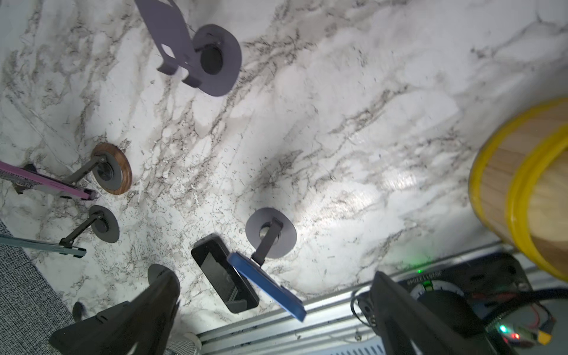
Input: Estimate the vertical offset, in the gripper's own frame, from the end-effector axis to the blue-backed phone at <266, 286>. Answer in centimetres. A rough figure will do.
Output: 4 centimetres down
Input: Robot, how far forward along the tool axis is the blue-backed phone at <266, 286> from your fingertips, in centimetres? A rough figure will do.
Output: 3 centimetres
